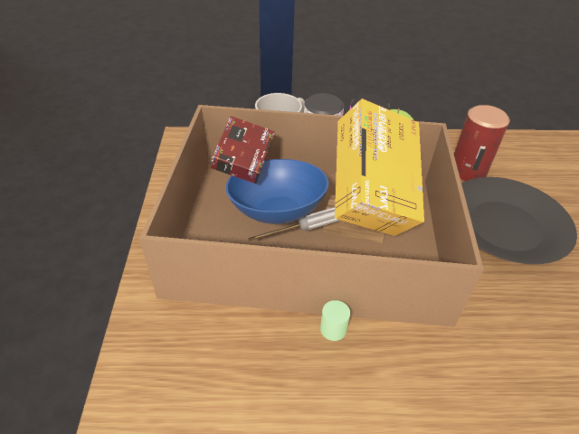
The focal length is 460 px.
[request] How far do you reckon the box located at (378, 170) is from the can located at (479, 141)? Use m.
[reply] 0.282
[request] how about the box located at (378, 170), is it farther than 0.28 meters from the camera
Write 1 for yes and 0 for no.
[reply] 1
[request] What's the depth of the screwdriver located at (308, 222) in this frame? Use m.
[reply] 0.657
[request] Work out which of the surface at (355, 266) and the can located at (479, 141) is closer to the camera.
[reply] surface at (355, 266)
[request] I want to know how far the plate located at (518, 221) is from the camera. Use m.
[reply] 0.752
